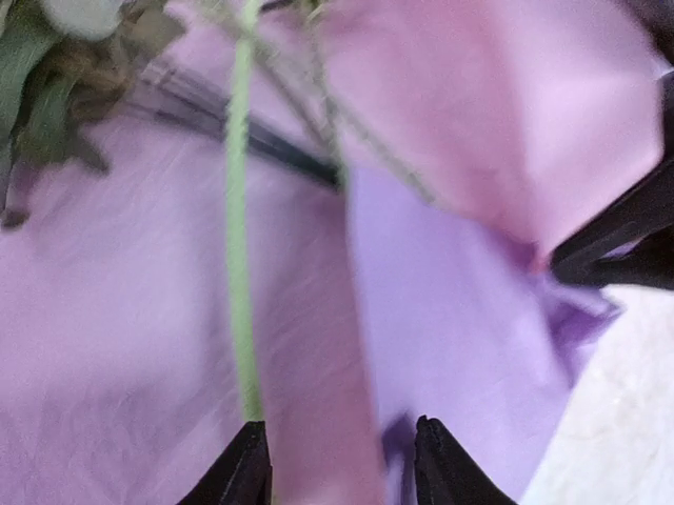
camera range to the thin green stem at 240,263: 5.9 in.
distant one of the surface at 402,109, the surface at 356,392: The surface at 402,109.
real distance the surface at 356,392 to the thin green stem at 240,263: 2.8 in.
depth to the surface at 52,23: 3.5 in.
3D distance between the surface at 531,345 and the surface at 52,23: 9.6 in.
